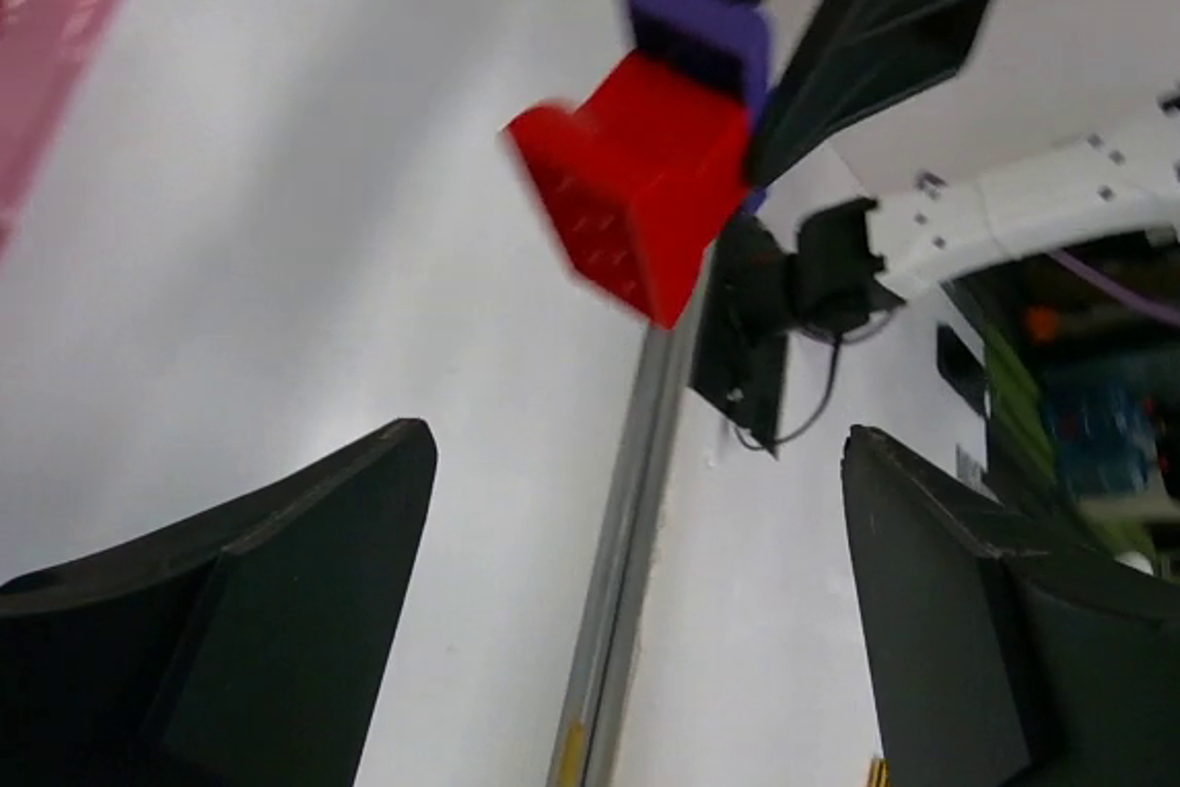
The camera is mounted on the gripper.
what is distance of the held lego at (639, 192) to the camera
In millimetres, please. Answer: 149 mm
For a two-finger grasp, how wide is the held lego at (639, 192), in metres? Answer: 0.05 m
